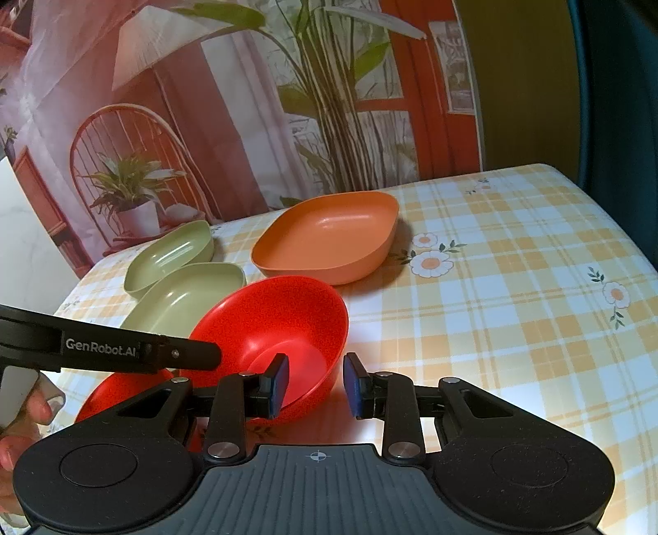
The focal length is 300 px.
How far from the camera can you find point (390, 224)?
30.4cm

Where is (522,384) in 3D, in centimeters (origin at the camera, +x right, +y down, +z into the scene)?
(12.9, 6.0, 15.2)

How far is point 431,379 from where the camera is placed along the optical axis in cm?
18.2

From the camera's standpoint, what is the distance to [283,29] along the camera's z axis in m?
0.332

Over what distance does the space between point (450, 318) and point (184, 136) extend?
20.86 inches

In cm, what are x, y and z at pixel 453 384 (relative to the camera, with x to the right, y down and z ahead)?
(4.2, 2.9, 8.4)

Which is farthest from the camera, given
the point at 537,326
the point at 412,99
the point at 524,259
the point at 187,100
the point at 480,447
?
the point at 187,100

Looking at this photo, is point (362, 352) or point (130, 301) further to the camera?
point (130, 301)

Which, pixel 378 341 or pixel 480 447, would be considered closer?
pixel 480 447

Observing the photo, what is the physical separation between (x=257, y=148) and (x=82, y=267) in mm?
789

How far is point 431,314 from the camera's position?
0.221 m

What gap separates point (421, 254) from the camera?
0.278 m

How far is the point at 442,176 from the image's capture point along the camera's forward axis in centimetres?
43.9

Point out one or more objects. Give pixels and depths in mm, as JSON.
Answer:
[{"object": "tilted red bowl", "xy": [283, 321], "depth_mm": 214}]

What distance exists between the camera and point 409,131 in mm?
407

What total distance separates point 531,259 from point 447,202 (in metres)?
0.139

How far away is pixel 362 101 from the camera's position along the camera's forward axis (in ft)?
1.292

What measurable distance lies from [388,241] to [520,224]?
0.152 meters
